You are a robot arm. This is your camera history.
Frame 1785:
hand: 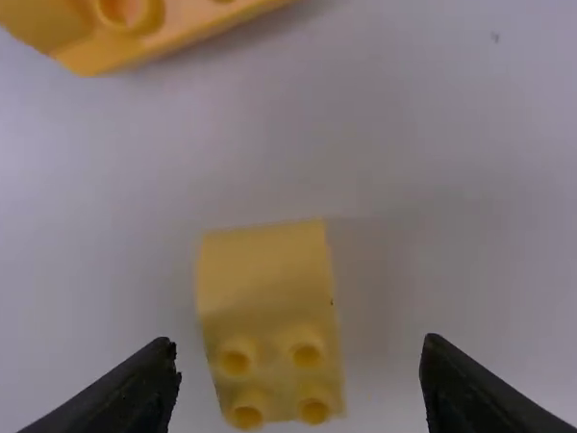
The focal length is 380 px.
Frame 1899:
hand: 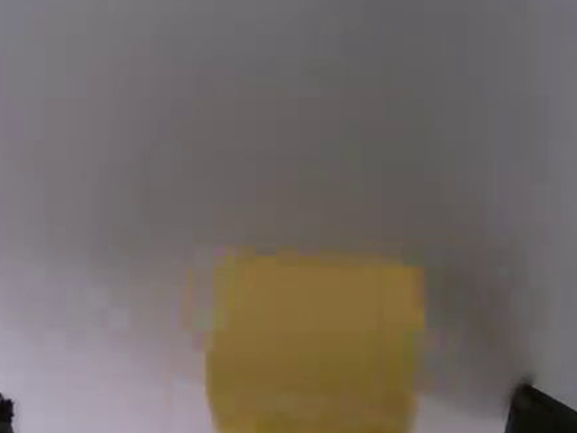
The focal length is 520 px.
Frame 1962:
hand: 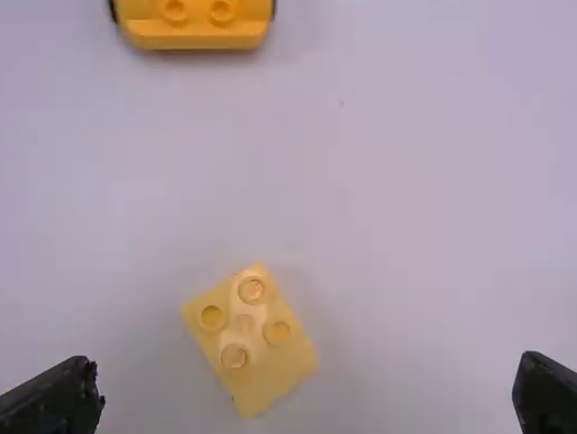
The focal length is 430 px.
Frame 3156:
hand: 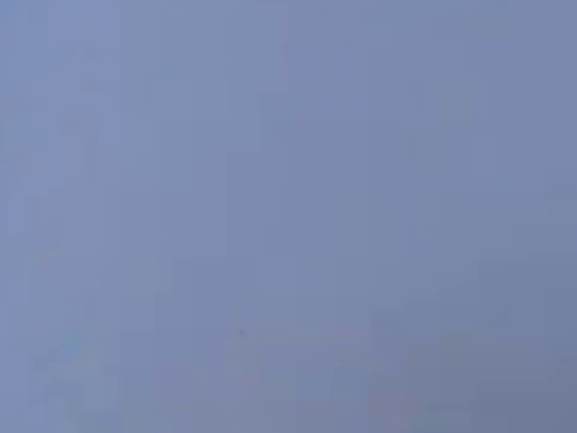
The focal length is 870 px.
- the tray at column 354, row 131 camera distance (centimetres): 16
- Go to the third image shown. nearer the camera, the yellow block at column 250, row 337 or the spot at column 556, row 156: yellow block at column 250, row 337
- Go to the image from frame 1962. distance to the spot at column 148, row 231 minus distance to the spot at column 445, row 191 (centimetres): -3
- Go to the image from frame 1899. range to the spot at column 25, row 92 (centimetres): 7
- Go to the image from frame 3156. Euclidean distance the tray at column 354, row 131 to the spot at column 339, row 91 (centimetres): 1
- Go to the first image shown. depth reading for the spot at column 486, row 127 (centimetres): 9
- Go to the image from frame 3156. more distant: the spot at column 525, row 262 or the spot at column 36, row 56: spot at column 36, row 56
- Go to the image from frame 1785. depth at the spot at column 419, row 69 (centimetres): 8
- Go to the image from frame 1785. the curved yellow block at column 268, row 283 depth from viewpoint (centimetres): 8
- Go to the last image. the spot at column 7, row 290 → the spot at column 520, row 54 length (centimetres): 10
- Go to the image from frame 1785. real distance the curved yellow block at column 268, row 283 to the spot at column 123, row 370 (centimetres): 3
